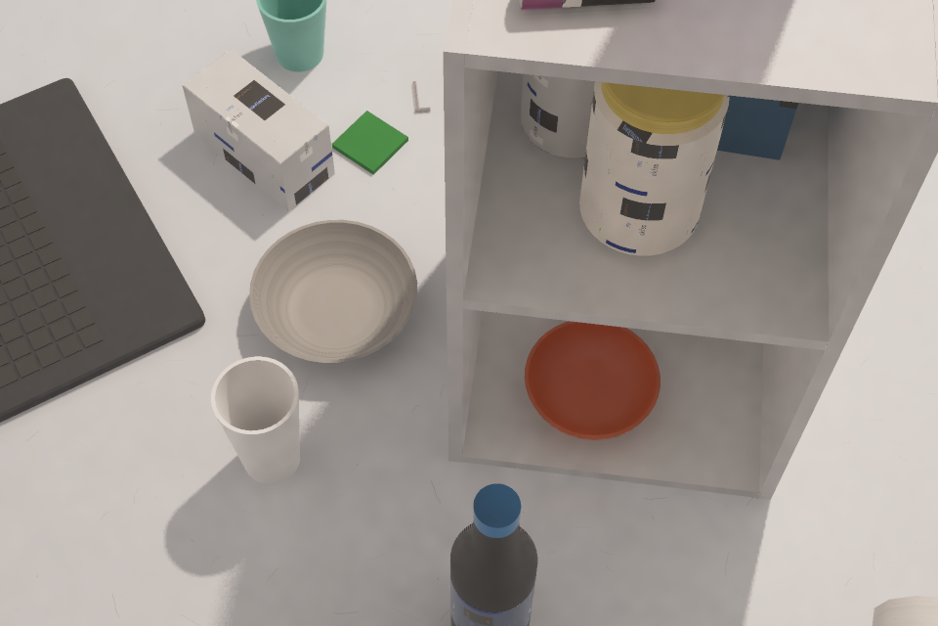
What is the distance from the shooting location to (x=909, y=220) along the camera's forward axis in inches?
50.23

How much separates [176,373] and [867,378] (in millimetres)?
585

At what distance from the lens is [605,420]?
1.16 m

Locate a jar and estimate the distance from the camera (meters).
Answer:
(648, 164), 0.857 meters

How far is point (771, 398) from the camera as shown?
112.1 centimetres

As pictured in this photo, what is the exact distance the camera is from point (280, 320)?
120.5 centimetres

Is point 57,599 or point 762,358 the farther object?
point 762,358

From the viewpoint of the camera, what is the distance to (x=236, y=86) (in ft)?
4.12

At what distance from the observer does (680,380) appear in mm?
1178

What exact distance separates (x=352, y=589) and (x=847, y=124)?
1.666 ft

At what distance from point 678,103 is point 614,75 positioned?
12.0 centimetres

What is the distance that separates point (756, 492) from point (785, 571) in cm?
6.6

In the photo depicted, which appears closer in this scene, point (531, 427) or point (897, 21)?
point (897, 21)

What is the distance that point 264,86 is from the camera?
4.124 ft

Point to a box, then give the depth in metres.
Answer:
[260,129], 1.232 metres

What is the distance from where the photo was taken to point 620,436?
3.778ft

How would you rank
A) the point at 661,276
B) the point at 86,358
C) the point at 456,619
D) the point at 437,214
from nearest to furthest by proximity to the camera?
the point at 661,276
the point at 456,619
the point at 86,358
the point at 437,214

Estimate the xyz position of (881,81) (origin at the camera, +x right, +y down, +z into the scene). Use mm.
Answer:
(209, -117, 714)

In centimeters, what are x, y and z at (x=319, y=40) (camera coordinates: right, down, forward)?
(-14.1, -25.8, 133.5)
